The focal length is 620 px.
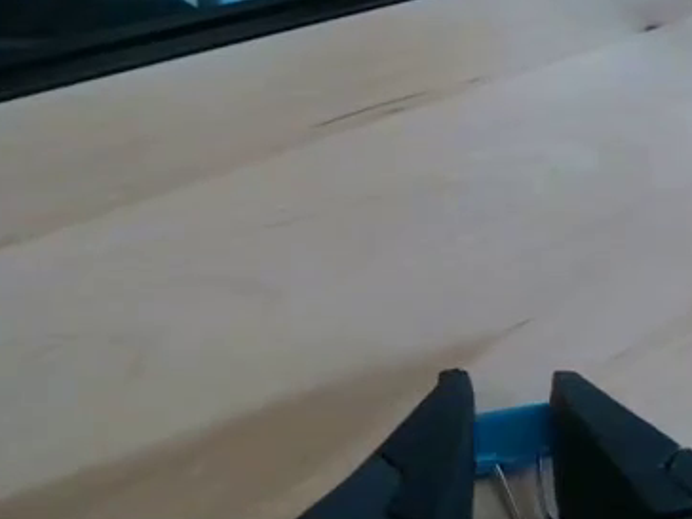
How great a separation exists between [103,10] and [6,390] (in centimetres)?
12.3

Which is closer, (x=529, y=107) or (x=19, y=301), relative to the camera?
(x=19, y=301)

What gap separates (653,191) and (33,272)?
13.6 cm

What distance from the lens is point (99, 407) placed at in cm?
11.1

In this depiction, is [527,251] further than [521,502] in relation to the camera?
Yes

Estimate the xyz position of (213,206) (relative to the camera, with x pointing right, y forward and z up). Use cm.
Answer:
(-2.8, 14.2, 1.1)

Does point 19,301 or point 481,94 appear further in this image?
point 481,94

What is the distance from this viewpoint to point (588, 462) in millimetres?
73

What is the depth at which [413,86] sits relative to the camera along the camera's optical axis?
170 millimetres

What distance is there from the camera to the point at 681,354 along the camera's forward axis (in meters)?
0.111

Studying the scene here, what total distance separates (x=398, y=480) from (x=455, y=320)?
0.057 m

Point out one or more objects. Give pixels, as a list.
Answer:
- blue binder clip (512, 449)

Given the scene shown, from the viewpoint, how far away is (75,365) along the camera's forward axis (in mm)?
117

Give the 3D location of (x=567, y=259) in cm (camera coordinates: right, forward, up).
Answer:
(4.8, 12.8, 0.0)

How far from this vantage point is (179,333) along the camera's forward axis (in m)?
0.120

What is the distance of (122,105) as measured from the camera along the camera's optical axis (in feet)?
0.545

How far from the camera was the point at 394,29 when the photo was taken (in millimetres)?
190

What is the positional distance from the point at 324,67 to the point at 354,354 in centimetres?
9.3
